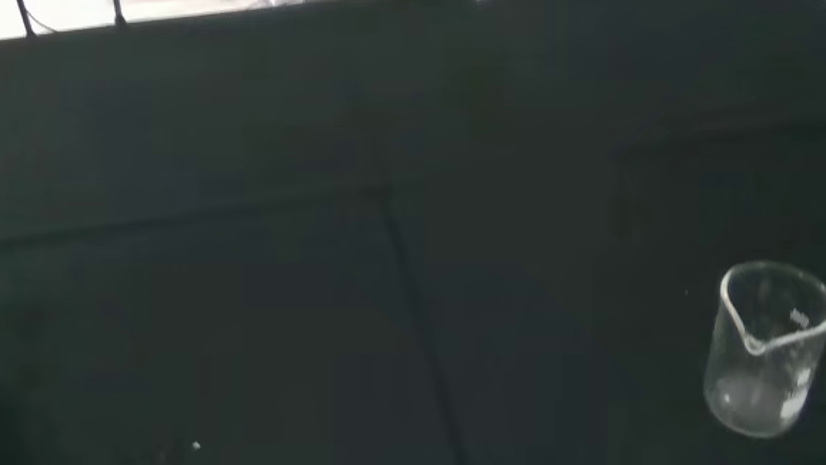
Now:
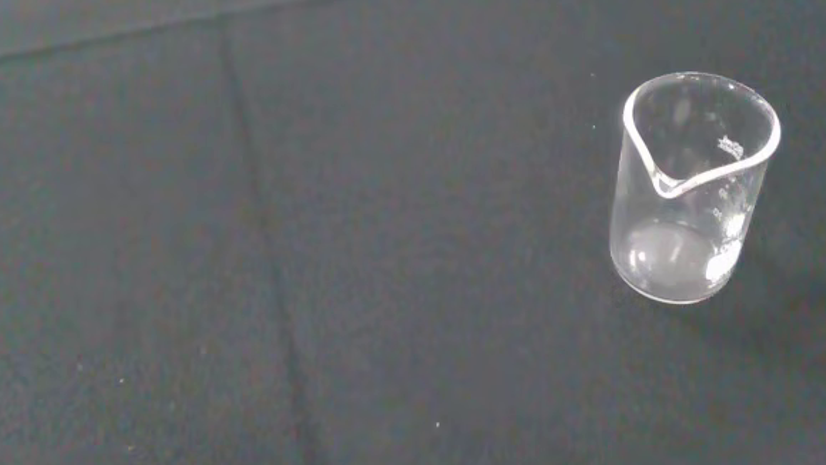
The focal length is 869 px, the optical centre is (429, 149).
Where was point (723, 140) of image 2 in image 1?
[794, 312]
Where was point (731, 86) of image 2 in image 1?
[800, 273]
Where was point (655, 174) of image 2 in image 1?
[745, 336]
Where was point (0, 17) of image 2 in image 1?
[208, 180]
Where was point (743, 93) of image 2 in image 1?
[810, 278]
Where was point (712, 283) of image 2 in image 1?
[785, 421]
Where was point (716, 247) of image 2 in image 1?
[789, 393]
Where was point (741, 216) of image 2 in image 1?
[807, 370]
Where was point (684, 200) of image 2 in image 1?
[764, 357]
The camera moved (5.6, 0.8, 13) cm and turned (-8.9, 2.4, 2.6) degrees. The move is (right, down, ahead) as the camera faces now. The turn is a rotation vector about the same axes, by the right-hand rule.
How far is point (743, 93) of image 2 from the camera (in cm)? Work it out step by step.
Same point in image 1: (810, 278)
Lens distortion: small
Corrected for the turn = (810, 278) rotated by (8.9, -2.4, -2.6) degrees = (766, 125)
Parallax in y = 125 - 93 = 32 px
Pixels from centre = 125 - 149 = -24 px
Depth = (focal length * move down - pixels from centre * move ahead) / parallax = (869 * 0.8 - (-24) * 13) / 32 = (695.2 - (-312)) / 32 = 1007.2 / 32 = 31.5 cm
